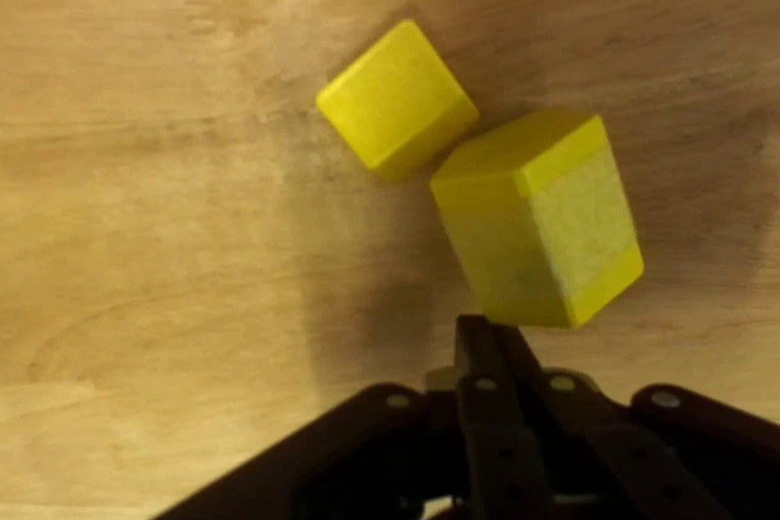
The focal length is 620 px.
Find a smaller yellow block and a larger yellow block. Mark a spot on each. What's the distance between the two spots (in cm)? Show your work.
Smaller yellow block: pixel (392, 97), depth ~ 13.9 cm
Larger yellow block: pixel (580, 224), depth ~ 12.6 cm
Gap in the image plane ~ 4.9 cm
Depth gap = 13.9 - 12.6 = 1.3 cm
Distance = sqrt(gap in the image plane**2 + depth gap**2) = sqrt(4.9**2 + 1.3**2) = 5.1 cm
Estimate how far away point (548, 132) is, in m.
0.13
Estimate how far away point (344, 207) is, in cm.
17.0
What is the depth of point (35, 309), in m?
0.19
